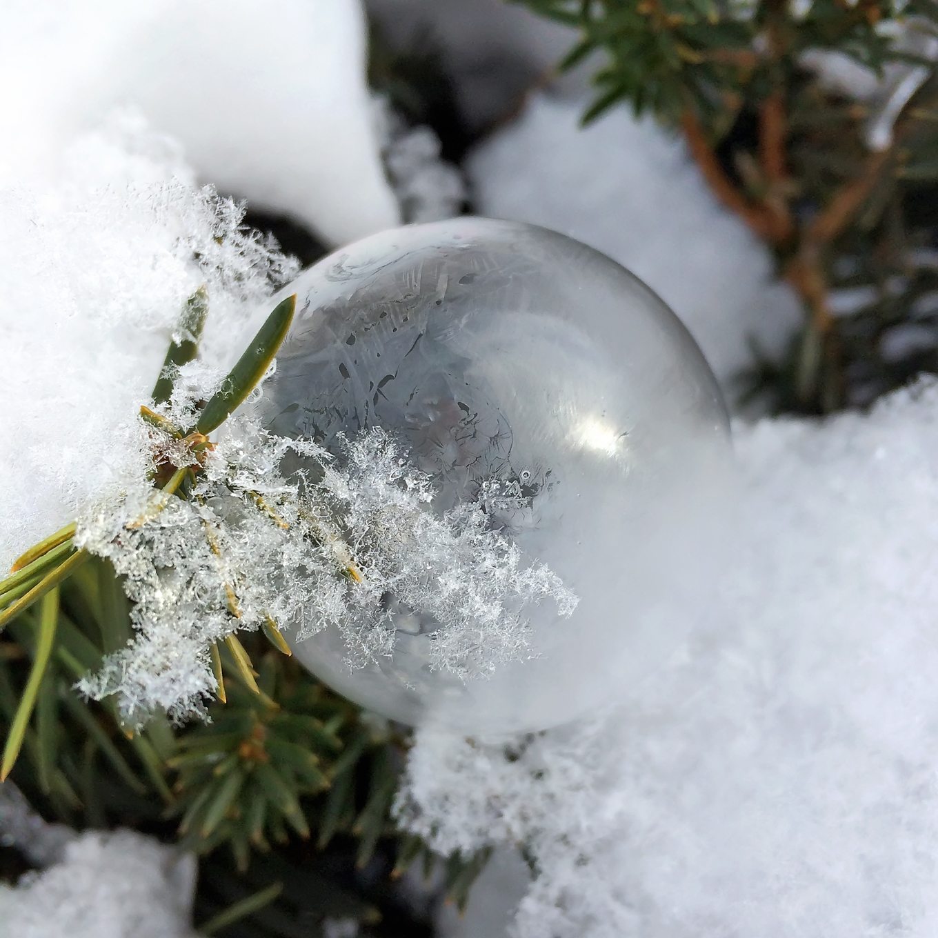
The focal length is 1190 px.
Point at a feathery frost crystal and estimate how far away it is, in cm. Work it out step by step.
Location: (301, 563)
Endpoints: (80, 544), (549, 570)
Apparent span = sqrt((549 - 80)**2 + (570 - 544)**2) = 470 px
True span ~ 5.2 cm
Distance = focal length * true span / apparent span = 1190 * 5.2 / 470 = 13.2 cm
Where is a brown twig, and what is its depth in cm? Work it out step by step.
Location: (723, 180)
Endpoints: (681, 117), (769, 240)
Apparent span = sqrt((769 - 681)**2 + (240 - 117)**2) = 151 px
True span ~ 2.7 cm
Distance = focal length * true span / apparent span = 1190 * 2.7 / 151 = 21.3 cm
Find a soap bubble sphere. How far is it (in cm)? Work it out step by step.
Location: (528, 420)
Endpoints: (423, 225), (622, 690)
Apparent span = sqrt((622 - 423)**2 + (690 - 225)**2) = 506 px
True span ~ 5.8 cm
Distance = focal length * true span / apparent span = 1190 * 5.8 / 506 = 13.6 cm
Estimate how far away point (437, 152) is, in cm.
22.8
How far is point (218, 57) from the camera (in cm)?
17.4
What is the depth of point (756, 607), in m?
0.176
